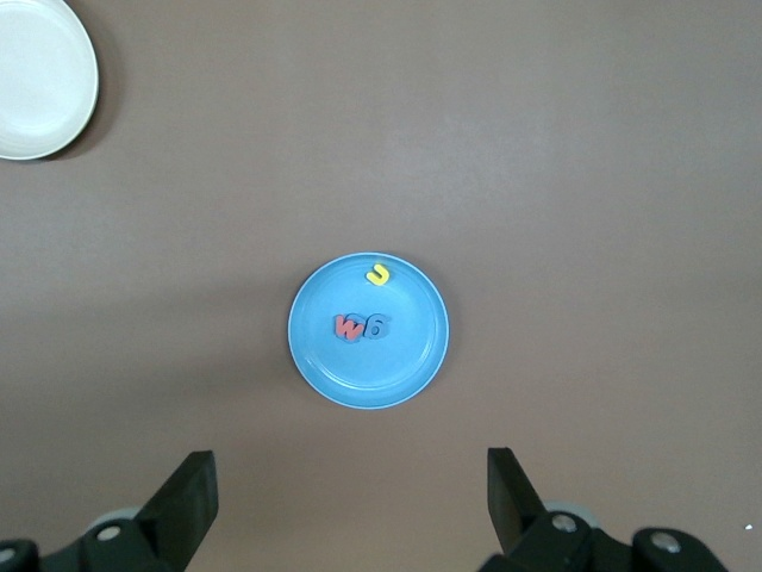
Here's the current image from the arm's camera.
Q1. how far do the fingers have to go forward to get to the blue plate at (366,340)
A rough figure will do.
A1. Around 42 centimeters

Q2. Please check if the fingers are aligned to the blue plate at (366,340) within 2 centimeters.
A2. Nope

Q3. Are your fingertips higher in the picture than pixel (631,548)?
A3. Yep

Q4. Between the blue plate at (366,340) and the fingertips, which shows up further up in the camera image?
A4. The blue plate at (366,340)

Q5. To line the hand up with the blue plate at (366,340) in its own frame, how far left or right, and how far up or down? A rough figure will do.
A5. Left by 1 centimeter / down by 6 centimeters

